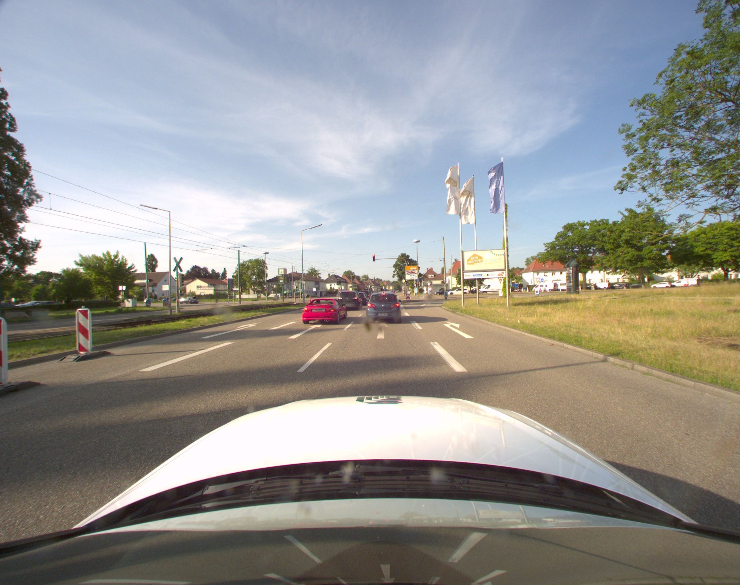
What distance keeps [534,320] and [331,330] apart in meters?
8.57

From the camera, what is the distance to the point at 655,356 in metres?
5.61

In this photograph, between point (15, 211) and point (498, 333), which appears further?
point (15, 211)

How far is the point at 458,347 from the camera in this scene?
7429 mm

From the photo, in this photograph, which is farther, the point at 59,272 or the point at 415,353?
the point at 59,272

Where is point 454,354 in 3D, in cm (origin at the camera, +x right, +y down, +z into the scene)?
(188, 148, 655)

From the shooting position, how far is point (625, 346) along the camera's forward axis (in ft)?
22.3

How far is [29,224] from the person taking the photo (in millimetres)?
28757

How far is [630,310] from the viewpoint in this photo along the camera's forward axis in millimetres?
15593

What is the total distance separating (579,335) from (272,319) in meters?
14.0

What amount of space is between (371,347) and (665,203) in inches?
441

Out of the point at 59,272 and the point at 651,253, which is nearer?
the point at 651,253

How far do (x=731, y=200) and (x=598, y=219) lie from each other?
5394 centimetres

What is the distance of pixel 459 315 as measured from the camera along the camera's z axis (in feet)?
55.1

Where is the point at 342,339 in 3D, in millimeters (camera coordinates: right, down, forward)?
(-1050, 1524, 8826)

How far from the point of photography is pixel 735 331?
8.41 meters

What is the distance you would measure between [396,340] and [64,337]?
10982 millimetres

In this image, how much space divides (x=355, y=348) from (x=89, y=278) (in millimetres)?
63135

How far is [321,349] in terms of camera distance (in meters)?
7.31

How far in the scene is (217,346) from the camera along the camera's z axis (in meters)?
7.94

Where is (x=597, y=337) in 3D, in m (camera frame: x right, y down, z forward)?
(6.15, 1.28, 7.65)

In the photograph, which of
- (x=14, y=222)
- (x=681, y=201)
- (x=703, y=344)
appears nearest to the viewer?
(x=703, y=344)

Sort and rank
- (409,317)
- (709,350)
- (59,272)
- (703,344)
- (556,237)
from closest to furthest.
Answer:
(709,350)
(703,344)
(409,317)
(59,272)
(556,237)
